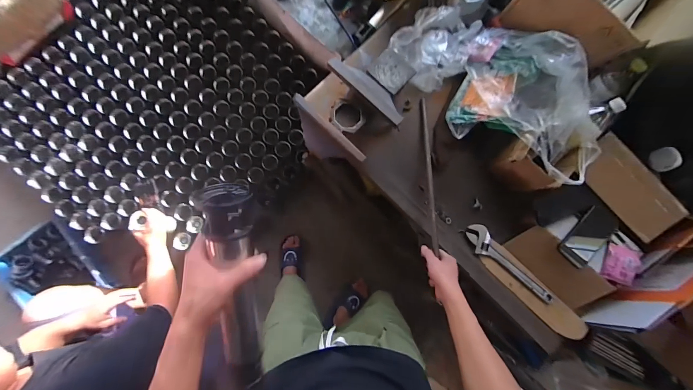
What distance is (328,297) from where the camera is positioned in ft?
4.812

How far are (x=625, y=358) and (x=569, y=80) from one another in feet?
6.049

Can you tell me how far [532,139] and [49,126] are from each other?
1729mm

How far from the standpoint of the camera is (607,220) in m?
0.783

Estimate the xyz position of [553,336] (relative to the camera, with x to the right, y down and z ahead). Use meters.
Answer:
(0.573, 0.392, 0.822)

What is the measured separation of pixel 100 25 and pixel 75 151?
563mm

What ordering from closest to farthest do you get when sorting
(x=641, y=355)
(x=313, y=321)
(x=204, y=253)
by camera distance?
(x=204, y=253) → (x=313, y=321) → (x=641, y=355)

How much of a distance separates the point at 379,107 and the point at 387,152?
202 millimetres

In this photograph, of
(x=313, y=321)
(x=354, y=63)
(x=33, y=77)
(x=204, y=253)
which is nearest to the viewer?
(x=204, y=253)

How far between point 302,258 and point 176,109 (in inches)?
34.08

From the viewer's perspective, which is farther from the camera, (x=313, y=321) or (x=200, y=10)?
(x=200, y=10)

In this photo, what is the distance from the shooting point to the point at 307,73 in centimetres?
130.3

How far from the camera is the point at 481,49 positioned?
2.623ft

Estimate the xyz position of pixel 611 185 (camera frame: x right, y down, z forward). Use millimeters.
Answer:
(783, -29, 878)

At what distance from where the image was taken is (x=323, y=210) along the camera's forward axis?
4.794 ft

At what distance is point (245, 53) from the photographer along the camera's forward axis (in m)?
1.299

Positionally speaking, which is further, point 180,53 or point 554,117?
point 180,53

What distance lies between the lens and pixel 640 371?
167.9 centimetres

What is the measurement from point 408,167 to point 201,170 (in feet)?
2.853

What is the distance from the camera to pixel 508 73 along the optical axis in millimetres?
767

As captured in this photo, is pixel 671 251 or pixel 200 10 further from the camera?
pixel 200 10

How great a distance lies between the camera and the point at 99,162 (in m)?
1.208

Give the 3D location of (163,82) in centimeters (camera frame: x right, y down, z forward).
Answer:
(-78.2, -48.0, 126.9)
